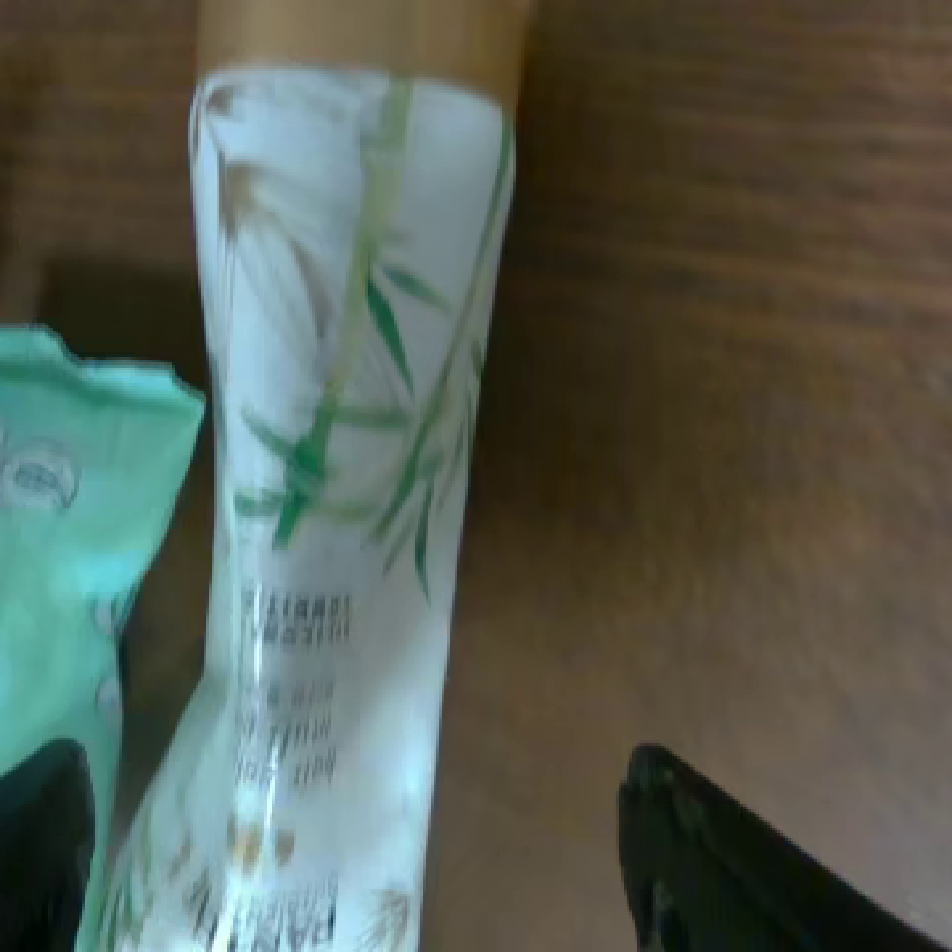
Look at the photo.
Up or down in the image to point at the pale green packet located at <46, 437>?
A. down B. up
B
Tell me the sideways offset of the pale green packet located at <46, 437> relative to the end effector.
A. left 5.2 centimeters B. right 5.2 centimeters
A
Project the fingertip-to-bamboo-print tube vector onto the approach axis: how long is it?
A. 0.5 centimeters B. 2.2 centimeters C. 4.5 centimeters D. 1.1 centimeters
C
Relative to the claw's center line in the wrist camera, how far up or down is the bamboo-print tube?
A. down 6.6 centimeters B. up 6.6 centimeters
B
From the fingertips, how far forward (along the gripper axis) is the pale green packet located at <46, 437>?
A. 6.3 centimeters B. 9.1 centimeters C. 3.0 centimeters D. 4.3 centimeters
A
